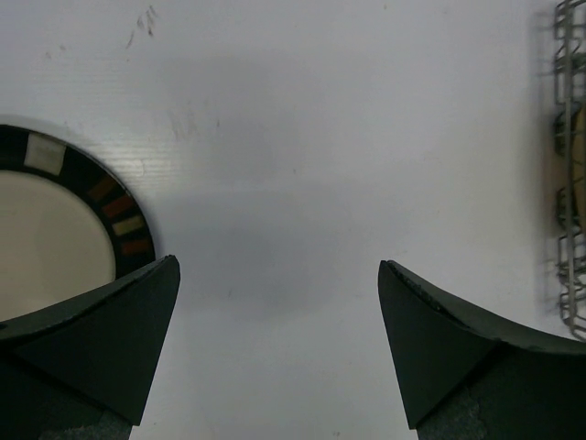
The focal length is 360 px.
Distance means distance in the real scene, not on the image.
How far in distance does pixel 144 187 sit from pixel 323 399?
0.962ft

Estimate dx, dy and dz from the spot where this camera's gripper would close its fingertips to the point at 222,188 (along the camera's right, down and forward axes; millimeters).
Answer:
(-60, -50, 191)

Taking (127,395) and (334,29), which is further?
(334,29)

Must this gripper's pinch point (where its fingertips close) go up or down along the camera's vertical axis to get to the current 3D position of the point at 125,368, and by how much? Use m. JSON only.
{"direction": "down", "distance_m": 0.025}

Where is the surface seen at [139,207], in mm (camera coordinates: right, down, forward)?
(-127, -12, 298)

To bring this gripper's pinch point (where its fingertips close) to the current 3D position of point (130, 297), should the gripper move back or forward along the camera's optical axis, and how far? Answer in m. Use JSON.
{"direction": "back", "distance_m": 0.043}

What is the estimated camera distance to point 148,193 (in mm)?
319

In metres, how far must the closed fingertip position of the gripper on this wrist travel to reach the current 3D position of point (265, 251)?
0.212

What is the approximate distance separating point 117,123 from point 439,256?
1.232ft

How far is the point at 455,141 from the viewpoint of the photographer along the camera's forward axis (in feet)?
1.409

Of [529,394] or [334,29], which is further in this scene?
[334,29]

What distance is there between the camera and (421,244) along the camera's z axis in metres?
0.424

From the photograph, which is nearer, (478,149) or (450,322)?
(450,322)

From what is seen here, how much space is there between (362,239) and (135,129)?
0.252m

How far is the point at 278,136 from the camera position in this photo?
1.165 ft

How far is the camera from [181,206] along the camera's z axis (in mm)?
329

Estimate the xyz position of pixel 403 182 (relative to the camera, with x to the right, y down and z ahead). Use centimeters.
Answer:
(12.7, -4.5, 40.9)

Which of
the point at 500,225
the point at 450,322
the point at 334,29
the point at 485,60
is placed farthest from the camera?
the point at 500,225

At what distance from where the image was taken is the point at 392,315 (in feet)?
0.433

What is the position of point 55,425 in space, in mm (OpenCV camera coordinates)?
(-51, 44, 77)

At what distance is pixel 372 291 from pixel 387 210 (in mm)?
94

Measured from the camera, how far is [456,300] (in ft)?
0.326

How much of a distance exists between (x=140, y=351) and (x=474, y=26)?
1.624ft

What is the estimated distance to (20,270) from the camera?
0.934 feet

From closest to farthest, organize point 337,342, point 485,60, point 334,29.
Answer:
point 334,29 → point 337,342 → point 485,60

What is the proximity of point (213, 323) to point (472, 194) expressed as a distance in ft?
1.127

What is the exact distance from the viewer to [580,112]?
43.8cm
